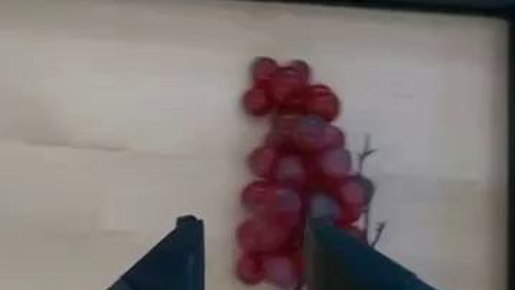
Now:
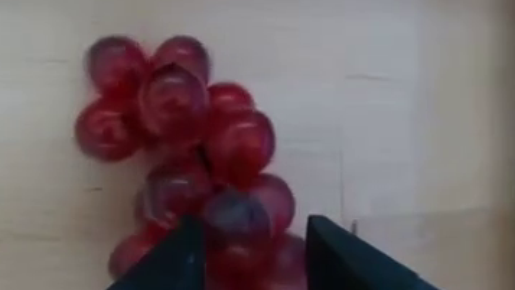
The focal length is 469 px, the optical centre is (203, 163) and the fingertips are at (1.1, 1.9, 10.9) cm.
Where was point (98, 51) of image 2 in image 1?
[255, 63]
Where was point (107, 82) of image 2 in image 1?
[258, 77]
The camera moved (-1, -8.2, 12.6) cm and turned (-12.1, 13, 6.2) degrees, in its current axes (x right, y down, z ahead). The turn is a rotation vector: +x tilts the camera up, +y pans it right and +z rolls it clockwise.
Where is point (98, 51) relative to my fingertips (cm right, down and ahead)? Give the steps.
Same point in image 1: (255, 63)
Lens distortion: small
With the camera's turn undone = (255, 63) rotated by (12.1, -13, -6.2) degrees = (130, -47)
Parallax in y = -47 - 51 = -98 px
Pixels from centre = -47 - 163 = -210 px
Depth = (focal length * move down - pixels from centre * move ahead) / parallax = (469 * (-8.2) - (-210) * 12.6) / (-98) = (-3845.8 - (-2646)) / (-98) = -1199.8 / (-98) = 12.2 cm
Right of the camera = (x - centre x) * depth / focal length = (98 - 203) * 12.2 / 469 = -2.7 cm
Down from the camera = (y - centre y) * depth / focal length = (51 - 163) * 12.2 / 469 = -2.9 cm
Offset = (right, down, depth) - fingertips = (-2.7, -2.9, 12.2) - (1.1, 1.9, 10.9) = (-3.8, -4.8, 1.3) cm
Between the fingers? no
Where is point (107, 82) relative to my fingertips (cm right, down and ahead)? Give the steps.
Same point in image 1: (258, 77)
Lens distortion: small
With the camera's turn undone = (258, 77) rotated by (12.1, -13, -6.2) degrees = (135, -32)
Parallax in y = -32 - 82 = -114 px
Pixels from centre = -32 - 163 = -195 px
Depth = (focal length * move down - pixels from centre * move ahead) / parallax = (469 * (-8.2) - (-195) * 12.6) / (-114) = (-3845.8 - (-2457)) / (-114) = -1388.8 / (-114) = 12.2 cm
Right of the camera = (x - centre x) * depth / focal length = (107 - 203) * 12.2 / 469 = -2.5 cm
Down from the camera = (y - centre y) * depth / focal length = (82 - 163) * 12.2 / 469 = -2.1 cm
Offset = (right, down, depth) - fingertips = (-2.5, -2.1, 12.2) - (1.1, 1.9, 10.9) = (-3.6, -4.0, 1.3) cm
Between the fingers? no
